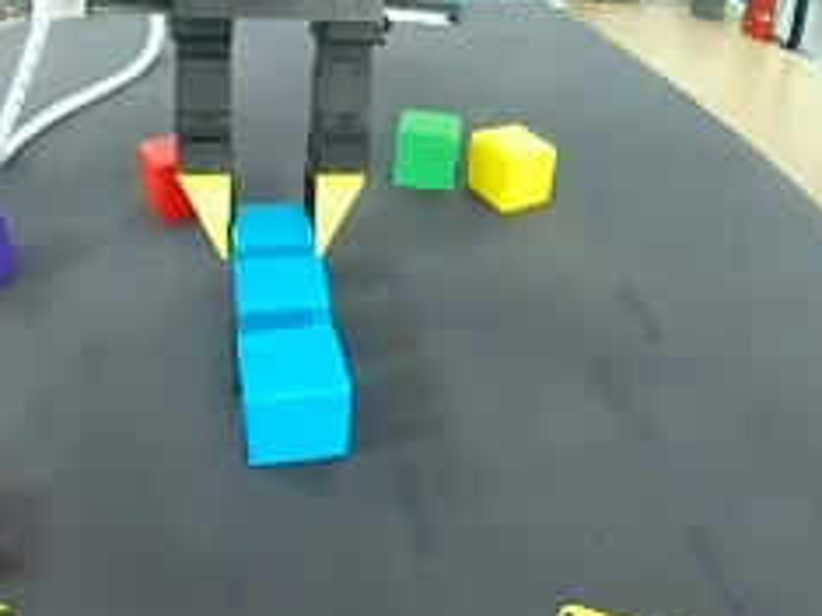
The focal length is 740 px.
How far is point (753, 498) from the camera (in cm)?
20.7
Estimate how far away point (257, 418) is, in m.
0.21
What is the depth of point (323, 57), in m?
0.26
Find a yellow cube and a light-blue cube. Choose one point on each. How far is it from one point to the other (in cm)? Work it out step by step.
Yellow cube: at (512, 166), depth ≈ 32.9 cm
Light-blue cube: at (295, 376), depth ≈ 21.3 cm
Gap across the image ≈ 13.7 cm
Depth gap = 32.9 − 21.3 = 11.6 cm
Straight-line distance = √(gap across the image² + depth gap²) = √(13.7² + 11.6²) = 18.0 cm
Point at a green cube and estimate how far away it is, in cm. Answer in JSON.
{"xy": [424, 159], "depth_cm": 35.0}
